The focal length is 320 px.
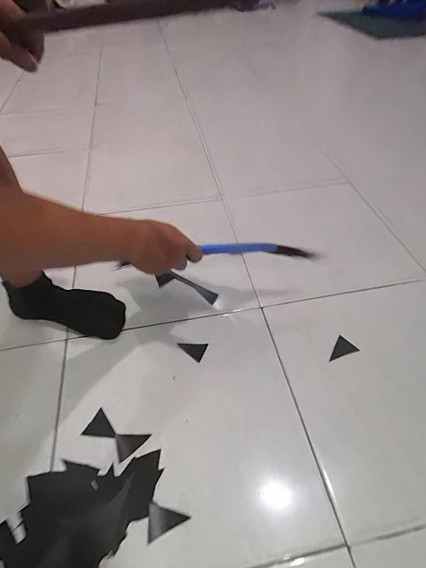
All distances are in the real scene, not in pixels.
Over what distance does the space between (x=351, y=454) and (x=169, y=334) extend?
36.9 cm

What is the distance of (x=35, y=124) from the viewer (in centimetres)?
141.8

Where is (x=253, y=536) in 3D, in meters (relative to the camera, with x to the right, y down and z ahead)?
(0.055, 0.336, 0.427)

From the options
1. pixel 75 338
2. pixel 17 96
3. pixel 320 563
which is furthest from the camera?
pixel 17 96

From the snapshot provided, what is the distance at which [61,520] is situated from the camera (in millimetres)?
446

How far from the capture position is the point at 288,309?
0.678 metres

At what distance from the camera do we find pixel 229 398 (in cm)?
55.9

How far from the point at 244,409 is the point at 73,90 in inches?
60.33

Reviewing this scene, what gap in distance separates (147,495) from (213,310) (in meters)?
0.343

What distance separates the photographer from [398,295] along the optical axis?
27.33 inches

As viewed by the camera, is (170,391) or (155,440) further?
(170,391)

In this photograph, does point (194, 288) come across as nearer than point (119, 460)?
No

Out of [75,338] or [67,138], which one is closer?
[75,338]

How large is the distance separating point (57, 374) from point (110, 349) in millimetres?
100

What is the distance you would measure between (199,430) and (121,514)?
0.153 m

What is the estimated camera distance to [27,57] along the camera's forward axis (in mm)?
368

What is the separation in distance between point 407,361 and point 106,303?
58.5 cm

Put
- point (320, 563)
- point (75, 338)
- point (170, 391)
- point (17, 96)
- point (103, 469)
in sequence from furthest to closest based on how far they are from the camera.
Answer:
point (17, 96), point (75, 338), point (170, 391), point (103, 469), point (320, 563)

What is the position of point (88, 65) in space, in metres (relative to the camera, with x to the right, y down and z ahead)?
(-0.561, -0.981, 1.443)

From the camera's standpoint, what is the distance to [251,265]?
0.744m

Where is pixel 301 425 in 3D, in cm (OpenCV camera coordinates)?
(14.5, 23.2, 52.6)

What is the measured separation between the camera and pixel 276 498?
18.09 inches

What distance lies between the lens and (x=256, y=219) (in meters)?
1.029
